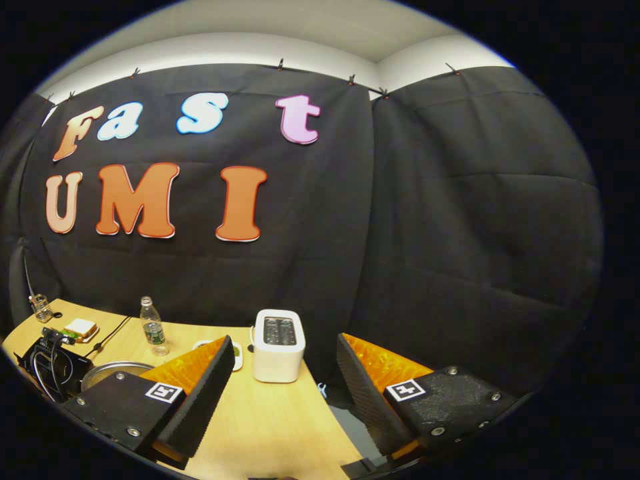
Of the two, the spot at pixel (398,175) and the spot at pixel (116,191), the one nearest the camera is the spot at pixel (116,191).
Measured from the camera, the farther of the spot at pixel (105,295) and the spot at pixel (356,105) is the spot at pixel (356,105).
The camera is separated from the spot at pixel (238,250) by 74.0 centimeters.
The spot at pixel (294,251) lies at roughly 81.6 centimeters from the camera.
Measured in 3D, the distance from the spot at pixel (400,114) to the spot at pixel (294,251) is 84.9 centimeters.
